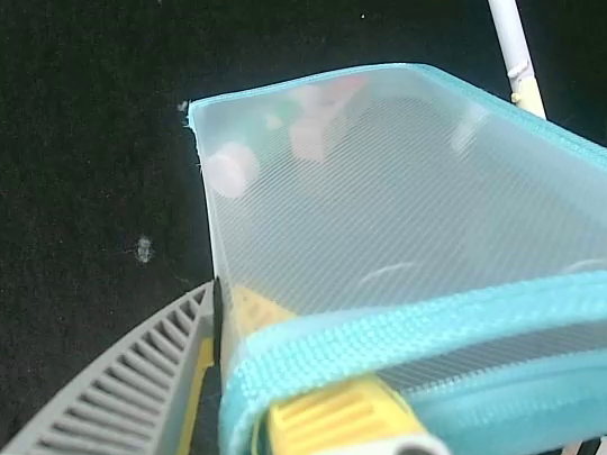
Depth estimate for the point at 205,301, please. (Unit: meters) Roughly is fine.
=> 0.12 meters
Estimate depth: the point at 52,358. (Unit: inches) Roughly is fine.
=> 11 inches
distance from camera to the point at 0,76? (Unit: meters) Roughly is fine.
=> 0.27 meters
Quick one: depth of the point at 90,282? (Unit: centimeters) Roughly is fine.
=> 28 centimeters
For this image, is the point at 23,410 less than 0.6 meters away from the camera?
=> yes
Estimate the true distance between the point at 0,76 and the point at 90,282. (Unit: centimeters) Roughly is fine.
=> 12 centimeters
